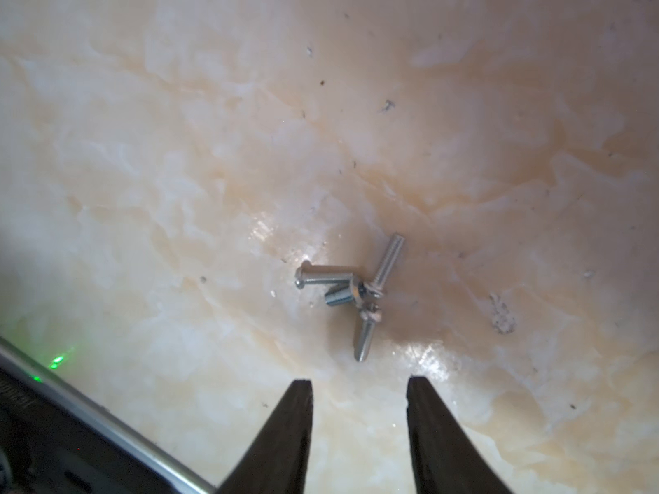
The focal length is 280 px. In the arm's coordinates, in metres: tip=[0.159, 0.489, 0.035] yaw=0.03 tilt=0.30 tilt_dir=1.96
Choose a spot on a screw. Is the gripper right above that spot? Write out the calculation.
Screw: pixel (371, 311)
Going straight down, the gripper lands at: (362, 361)
Offset right in the picture ≈ 0.004 m
Offset up in the picture ≈ 0.022 m
Picture right, in the arm's axes = (cos(yaw), sin(yaw)) = (cos(0.03), sin(0.03)) = (1.000, 0.030)
Picture up, in the arm's axes = (-sin(yaw), cos(yaw)) = (-0.030, 1.000)
Move = offset right × picture right + offset up × picture up = 0.004 × (1.000, 0.030) + 0.022 × (-0.030, 1.000) = (0.003, 0.022) m
Goal = tip + move = (0.159, 0.489) + (0.003, 0.022) = (0.162, 0.511) m
Length of the move = √(0.003² + 0.022²) = 0.022 m
Lined up (within 0.02 m)? 0.022 ≥ 0.02, so no
